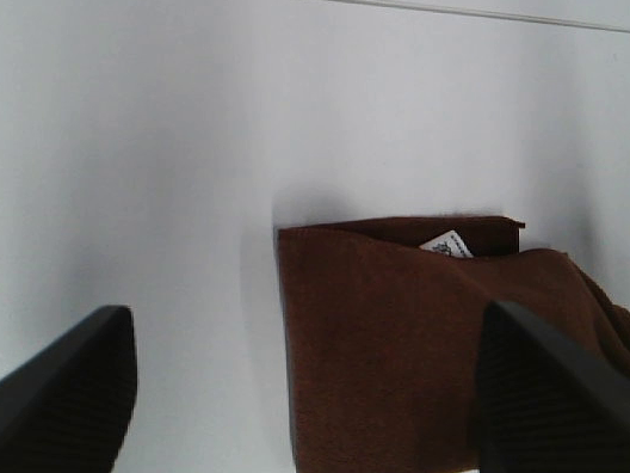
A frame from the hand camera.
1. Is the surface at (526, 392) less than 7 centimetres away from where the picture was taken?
No.
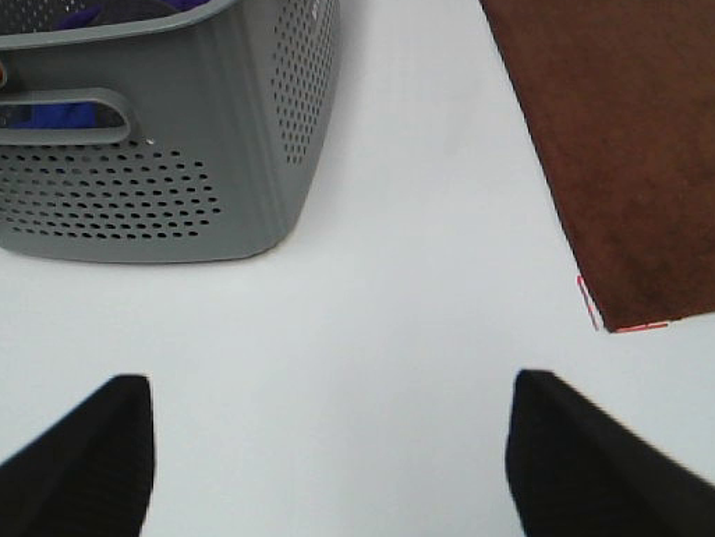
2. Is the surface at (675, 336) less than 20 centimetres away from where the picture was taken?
No.
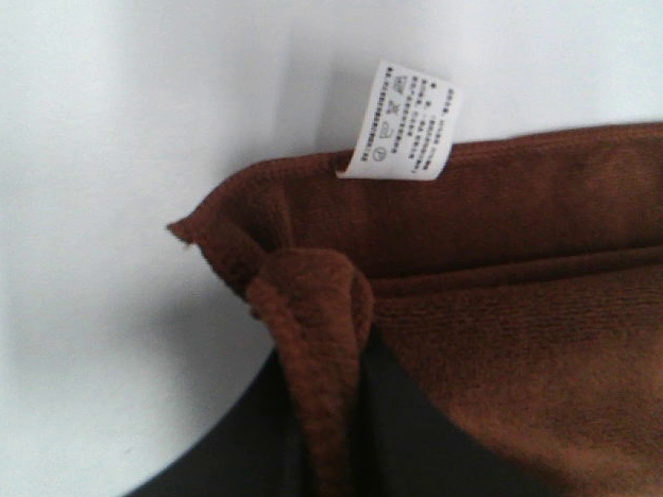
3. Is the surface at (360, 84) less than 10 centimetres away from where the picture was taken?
No.
